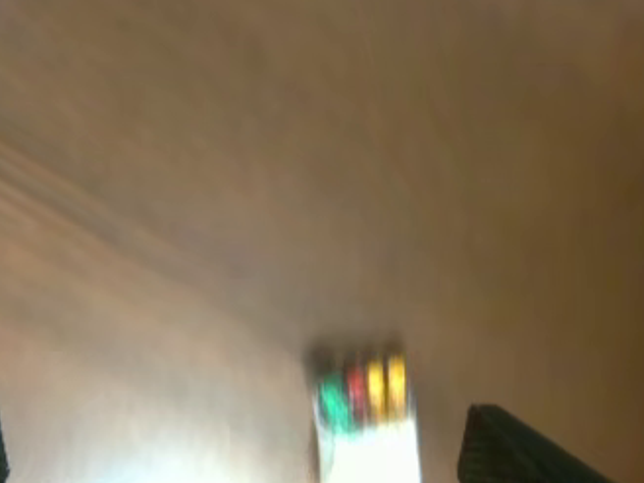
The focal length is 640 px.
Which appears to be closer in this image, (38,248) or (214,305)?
(38,248)

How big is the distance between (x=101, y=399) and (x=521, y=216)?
312 mm

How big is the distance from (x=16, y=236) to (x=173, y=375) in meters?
0.132

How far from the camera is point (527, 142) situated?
0.467 metres

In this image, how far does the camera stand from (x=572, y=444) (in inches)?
20.69

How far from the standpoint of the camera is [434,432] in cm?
48.0

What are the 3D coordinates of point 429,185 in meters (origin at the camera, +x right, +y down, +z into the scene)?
(0.070, -0.038, 0.445)

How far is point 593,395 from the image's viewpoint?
0.525 m

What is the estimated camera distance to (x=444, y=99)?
17.28 inches

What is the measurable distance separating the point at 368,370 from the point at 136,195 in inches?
7.80

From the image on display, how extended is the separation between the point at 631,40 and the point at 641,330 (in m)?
0.218

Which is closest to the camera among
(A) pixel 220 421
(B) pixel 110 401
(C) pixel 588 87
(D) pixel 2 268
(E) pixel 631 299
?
(D) pixel 2 268

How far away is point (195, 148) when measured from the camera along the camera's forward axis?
384mm

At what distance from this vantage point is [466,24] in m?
0.436

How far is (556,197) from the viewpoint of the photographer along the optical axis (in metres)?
0.483

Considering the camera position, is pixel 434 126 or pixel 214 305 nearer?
pixel 214 305

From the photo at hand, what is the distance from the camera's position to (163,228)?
385 millimetres

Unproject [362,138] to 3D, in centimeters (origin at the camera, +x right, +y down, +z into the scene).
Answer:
(2.5, -6.8, 42.2)

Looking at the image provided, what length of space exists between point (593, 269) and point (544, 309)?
0.159 feet

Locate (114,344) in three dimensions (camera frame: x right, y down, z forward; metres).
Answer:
(-0.129, 0.064, 0.387)

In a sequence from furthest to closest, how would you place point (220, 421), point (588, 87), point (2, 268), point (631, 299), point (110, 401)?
point (631, 299) > point (588, 87) > point (220, 421) > point (110, 401) > point (2, 268)

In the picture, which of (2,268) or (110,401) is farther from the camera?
(110,401)

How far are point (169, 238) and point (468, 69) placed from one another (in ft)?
0.753
